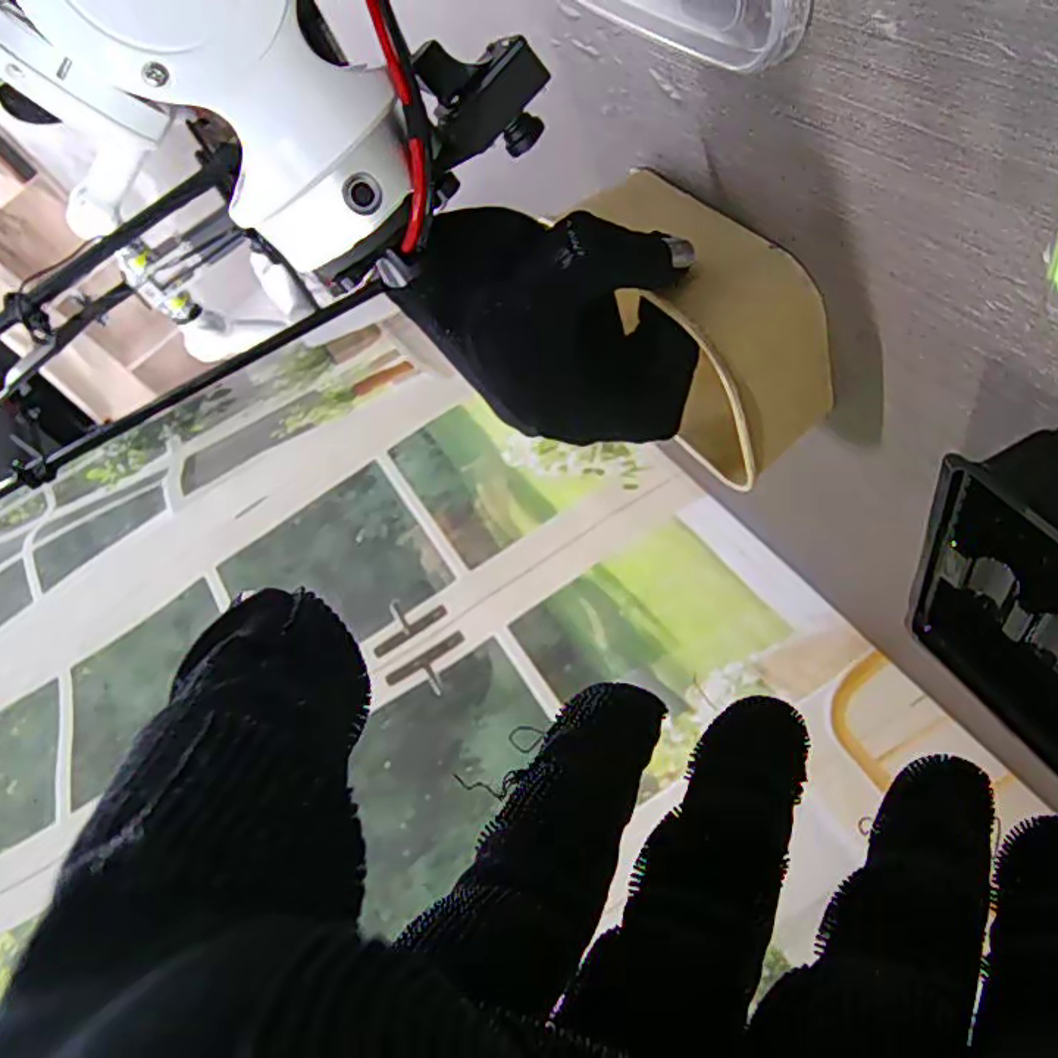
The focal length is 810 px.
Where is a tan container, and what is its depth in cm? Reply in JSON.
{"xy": [747, 299], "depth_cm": 34.5}
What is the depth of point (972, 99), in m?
0.214
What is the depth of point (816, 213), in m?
0.310
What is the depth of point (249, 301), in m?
2.460
